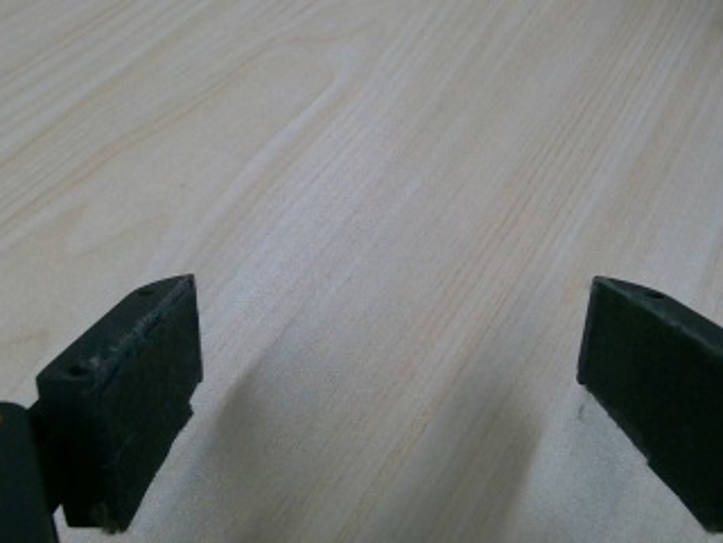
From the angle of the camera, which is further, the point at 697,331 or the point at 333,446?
the point at 333,446

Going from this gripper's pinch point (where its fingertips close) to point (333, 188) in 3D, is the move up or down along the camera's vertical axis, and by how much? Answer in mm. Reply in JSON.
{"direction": "up", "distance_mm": 32}

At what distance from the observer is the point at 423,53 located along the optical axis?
0.172 meters

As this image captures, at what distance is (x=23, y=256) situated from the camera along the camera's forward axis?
5.08 inches

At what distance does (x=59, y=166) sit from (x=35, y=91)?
34 mm

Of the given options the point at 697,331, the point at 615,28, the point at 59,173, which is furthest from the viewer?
the point at 615,28

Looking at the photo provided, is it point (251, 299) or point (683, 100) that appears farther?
point (683, 100)

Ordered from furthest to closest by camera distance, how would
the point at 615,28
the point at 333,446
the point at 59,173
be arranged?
1. the point at 615,28
2. the point at 59,173
3. the point at 333,446

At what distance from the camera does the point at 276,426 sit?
0.113 metres

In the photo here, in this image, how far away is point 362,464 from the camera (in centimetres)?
11.0

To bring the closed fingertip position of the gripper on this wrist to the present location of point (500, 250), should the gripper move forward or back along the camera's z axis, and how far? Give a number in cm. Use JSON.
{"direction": "forward", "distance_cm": 2.4}

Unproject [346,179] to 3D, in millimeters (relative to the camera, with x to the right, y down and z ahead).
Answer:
(-4, -27, 145)

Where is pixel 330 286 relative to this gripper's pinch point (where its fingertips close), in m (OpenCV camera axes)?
(-0.015, -0.004, 0.016)

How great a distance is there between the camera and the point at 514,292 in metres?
0.131

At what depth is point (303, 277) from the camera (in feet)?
0.428

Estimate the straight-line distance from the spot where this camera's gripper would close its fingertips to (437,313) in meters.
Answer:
0.019

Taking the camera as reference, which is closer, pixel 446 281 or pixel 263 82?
pixel 446 281

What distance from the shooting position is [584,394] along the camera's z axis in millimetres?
120

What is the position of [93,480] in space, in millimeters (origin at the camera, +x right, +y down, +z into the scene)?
(-36, 28, 65)

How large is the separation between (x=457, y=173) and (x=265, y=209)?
5.8 centimetres

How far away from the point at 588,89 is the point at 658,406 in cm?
12.6

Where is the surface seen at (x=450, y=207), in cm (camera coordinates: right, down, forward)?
(2.6, -1.9, 14.3)

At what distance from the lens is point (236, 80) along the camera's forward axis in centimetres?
16.2

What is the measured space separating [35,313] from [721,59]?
0.236 metres

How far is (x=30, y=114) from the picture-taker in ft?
0.497

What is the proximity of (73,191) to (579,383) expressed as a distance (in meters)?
0.146
